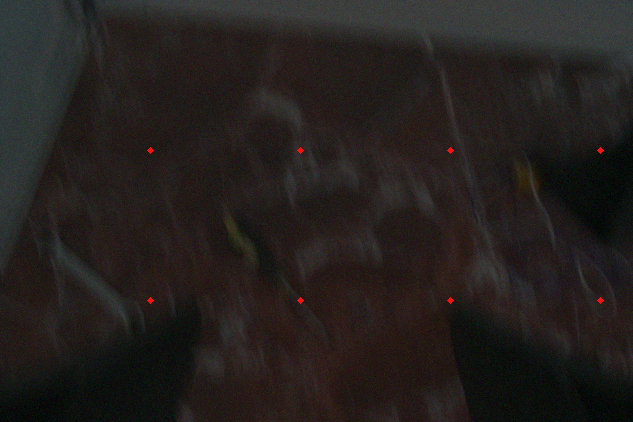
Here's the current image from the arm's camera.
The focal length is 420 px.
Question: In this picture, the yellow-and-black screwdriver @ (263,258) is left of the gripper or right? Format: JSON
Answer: {"value": "left"}

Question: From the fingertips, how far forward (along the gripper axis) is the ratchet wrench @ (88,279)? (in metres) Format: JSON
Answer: {"value_m": 0.150}

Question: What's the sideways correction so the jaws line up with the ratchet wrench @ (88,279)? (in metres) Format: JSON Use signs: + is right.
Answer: {"right_m": -0.217}

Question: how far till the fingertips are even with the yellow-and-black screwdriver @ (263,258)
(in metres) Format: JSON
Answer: {"value_m": 0.163}

